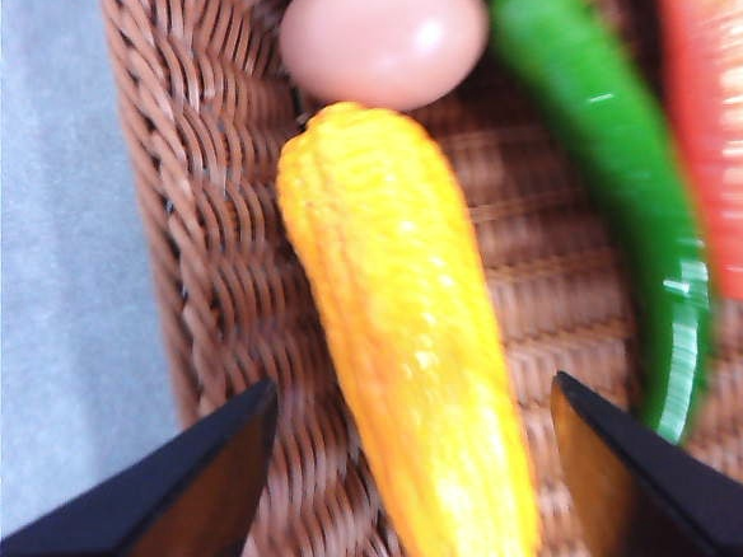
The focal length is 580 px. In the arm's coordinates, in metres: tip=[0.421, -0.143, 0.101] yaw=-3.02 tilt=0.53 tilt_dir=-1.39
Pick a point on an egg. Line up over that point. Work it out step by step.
Egg: at (383, 29)
Spot straight below the gripper: (423, 386)
Error right in the picture: about -0.009 m
Error up in the picture: about 0.096 m
Picture right, in the arm's axes = (cos(yaw), sin(yaw)) = (cos(-3.02), sin(-3.02)) = (-0.993, -0.121)
Picture up, in the arm's axes = (-sin(yaw), cos(yaw)) = (0.121, -0.993)
Move = error right * picture right + error up * picture up = -0.009 * (-0.993, -0.121) + 0.096 * (0.121, -0.993) = (0.021, -0.094) m
New position = tip + move = (0.421, -0.143) + (0.021, -0.094) = (0.442, -0.237) m
Length of the move = sqrt(0.021^2 + (-0.094)^2) = 0.096 m
Lined up before moving (within 0.02 m)? 0.096 >= 0.02, so no
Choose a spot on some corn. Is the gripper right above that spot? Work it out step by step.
Corn: at (407, 457)
Spot straight below the gripper: (423, 386)
Error right in the picture: about -0.004 m
Error up in the picture: about -0.017 m
Picture right, in the arm's axes = (cos(yaw), sin(yaw)) = (cos(-3.02), sin(-3.02)) = (-0.993, -0.121)
Picture up, in the arm's axes = (-sin(yaw), cos(yaw)) = (0.121, -0.993)
Move = error right * picture right + error up * picture up = -0.004 * (-0.993, -0.121) + (-0.017) * (0.121, -0.993) = (0.002, 0.017) m
New position = tip + move = (0.421, -0.143) + (0.002, 0.017) = (0.423, -0.126) m
Length of the move = sqrt(0.002^2 + 0.017^2) = 0.017 m
Lined up (within 0.02 m)? 0.017 < 0.02, so yes
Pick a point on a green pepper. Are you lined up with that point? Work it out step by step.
Green pepper: at (611, 163)
Spot straight below the gripper: (423, 386)
Error right in the picture: about 0.055 m
Error up in the picture: about 0.061 m
Picture right, in the arm's axes = (cos(yaw), sin(yaw)) = (cos(-3.02), sin(-3.02)) = (-0.993, -0.121)
Picture up, in the arm's axes = (-sin(yaw), cos(yaw)) = (0.121, -0.993)
Move = error right * picture right + error up * picture up = 0.055 * (-0.993, -0.121) + 0.061 * (0.121, -0.993) = (-0.047, -0.067) m
New position = tip + move = (0.421, -0.143) + (-0.047, -0.067) = (0.374, -0.210) m
Length of the move = sqrt((-0.047)^2 + (-0.067)^2) = 0.082 m
Lined up (within 0.02 m)? 0.082 >= 0.02, so no
